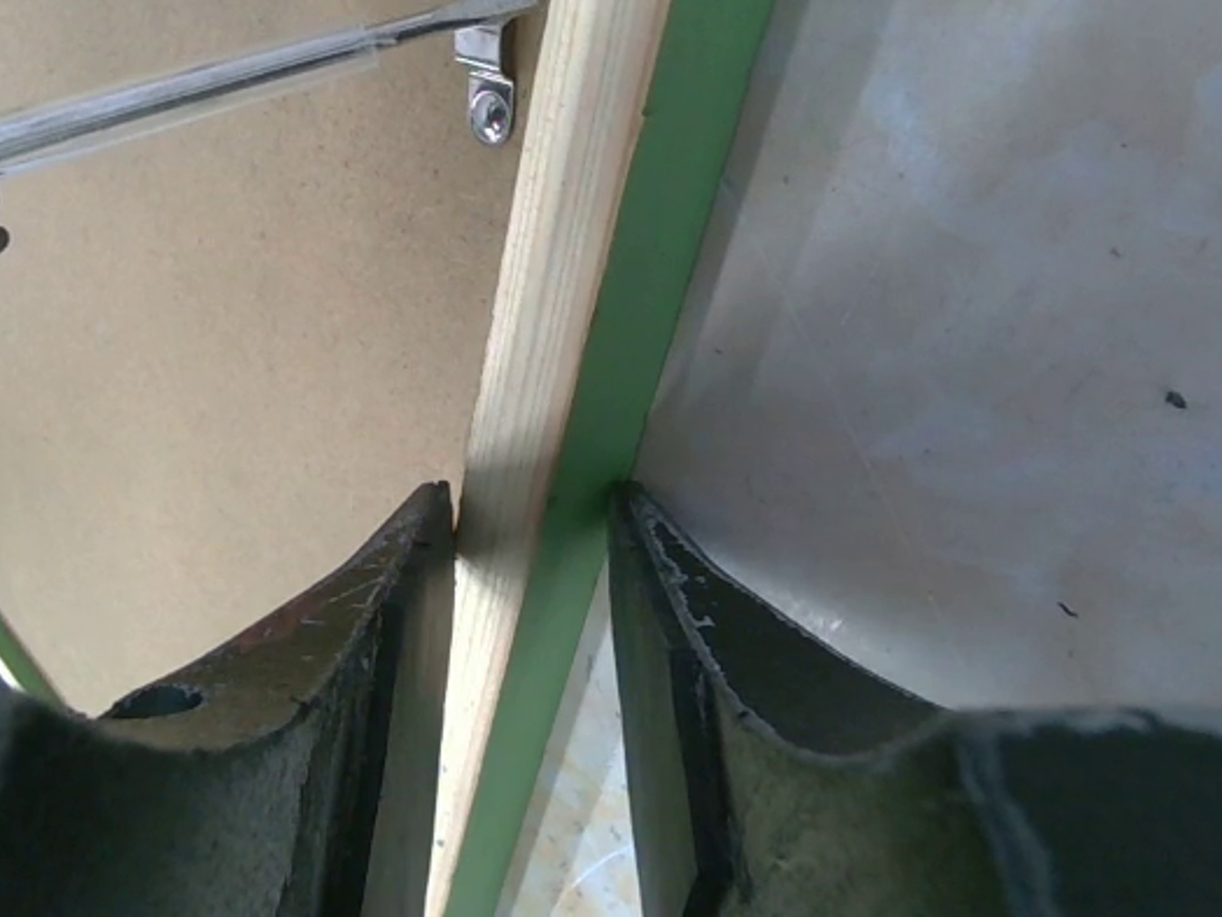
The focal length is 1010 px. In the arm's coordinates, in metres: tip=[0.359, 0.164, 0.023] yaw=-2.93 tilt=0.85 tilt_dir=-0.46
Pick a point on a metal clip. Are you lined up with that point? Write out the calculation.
Metal clip: at (476, 43)
Spot straight below the gripper: (535, 502)
Gap right in the picture ≈ -0.007 m
Gap up in the picture ≈ 0.065 m
Picture right, in the arm's axes = (cos(yaw), sin(yaw)) = (cos(-2.93), sin(-2.93)) = (-0.978, -0.210)
Picture up, in the arm's axes = (-sin(yaw), cos(yaw)) = (0.210, -0.978)
Move = gap right × picture right + gap up × picture up = -0.007 × (-0.978, -0.210) + 0.065 × (0.210, -0.978) = (0.020, -0.062) m
New position = tip + move = (0.359, 0.164) + (0.020, -0.062) = (0.379, 0.102) m
Length of the move = √(0.020² + (-0.062)²) = 0.065 m
Lined up (within 0.02 m)? 0.065 ≥ 0.02, so no
